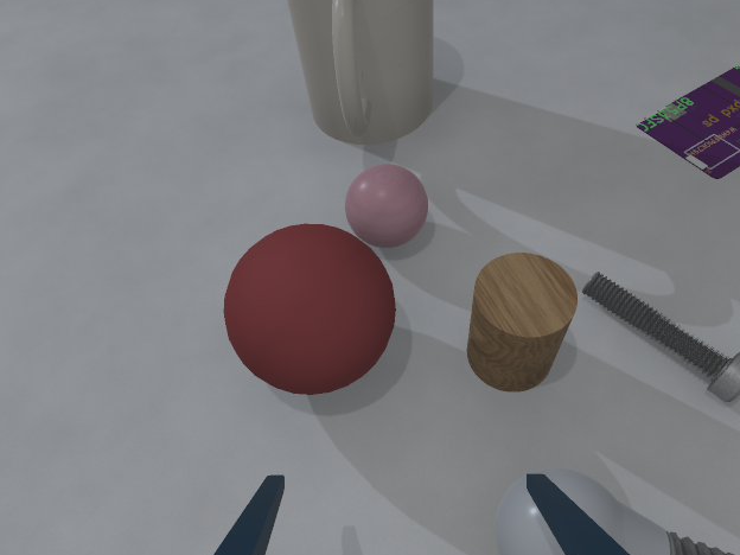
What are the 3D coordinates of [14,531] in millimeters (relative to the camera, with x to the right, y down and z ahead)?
(-137, 98, 206)

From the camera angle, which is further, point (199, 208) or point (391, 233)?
point (199, 208)

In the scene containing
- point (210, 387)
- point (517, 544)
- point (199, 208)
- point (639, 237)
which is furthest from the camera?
point (199, 208)

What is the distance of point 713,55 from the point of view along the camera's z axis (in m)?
0.328

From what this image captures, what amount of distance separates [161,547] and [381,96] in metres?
0.230

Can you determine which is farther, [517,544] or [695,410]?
[695,410]

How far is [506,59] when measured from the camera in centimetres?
34.4

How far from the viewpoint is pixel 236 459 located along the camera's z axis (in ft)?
0.702

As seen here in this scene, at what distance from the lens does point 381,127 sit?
301 millimetres

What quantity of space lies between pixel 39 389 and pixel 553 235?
0.818ft

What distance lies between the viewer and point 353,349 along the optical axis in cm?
18.6

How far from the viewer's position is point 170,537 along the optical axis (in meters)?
0.200

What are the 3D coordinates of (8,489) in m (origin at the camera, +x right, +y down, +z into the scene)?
(-0.146, 0.085, 0.216)

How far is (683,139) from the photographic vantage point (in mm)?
289

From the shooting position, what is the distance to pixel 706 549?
15.8 centimetres

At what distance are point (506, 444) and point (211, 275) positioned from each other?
15.9 cm

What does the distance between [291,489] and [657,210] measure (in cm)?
21.5

